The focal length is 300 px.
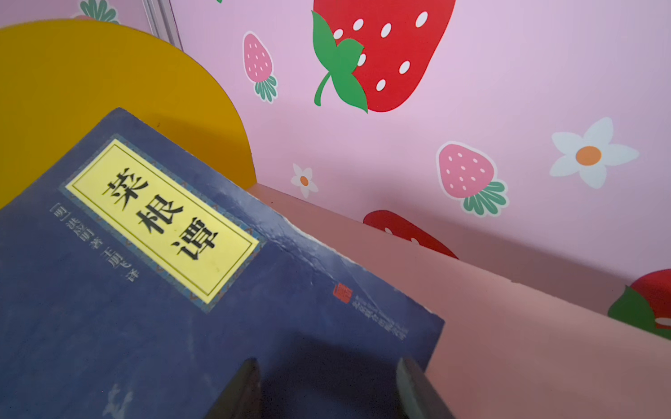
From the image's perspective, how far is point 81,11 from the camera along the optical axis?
0.455 meters

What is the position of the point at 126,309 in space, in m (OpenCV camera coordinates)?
(-0.075, 0.034, 0.107)

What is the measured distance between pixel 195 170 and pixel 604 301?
0.430 meters

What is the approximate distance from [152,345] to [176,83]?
0.155 metres

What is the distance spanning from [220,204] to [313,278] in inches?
1.94

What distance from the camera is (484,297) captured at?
0.163m

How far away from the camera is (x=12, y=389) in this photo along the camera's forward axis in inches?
3.73

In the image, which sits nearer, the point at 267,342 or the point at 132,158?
the point at 267,342

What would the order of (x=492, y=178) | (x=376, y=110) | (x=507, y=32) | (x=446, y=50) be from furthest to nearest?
(x=376, y=110)
(x=492, y=178)
(x=446, y=50)
(x=507, y=32)

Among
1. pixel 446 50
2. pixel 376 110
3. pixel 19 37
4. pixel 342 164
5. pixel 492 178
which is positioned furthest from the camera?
pixel 342 164

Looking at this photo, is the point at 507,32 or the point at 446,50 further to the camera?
the point at 446,50

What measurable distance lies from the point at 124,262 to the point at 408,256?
14.7cm

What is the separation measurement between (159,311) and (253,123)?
0.491 meters

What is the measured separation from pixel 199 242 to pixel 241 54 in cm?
46.0

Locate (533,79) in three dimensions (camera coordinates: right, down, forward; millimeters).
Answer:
(187, -115, 289)

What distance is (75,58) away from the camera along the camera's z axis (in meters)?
0.149

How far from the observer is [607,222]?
0.307 meters

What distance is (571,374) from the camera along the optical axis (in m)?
0.131

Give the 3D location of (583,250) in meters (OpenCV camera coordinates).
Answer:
(0.266, 0.042, 0.332)

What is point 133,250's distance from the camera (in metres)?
0.118

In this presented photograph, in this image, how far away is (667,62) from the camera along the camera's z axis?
0.775 ft

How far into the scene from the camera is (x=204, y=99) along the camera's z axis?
0.691 feet

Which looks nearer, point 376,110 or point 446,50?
point 446,50
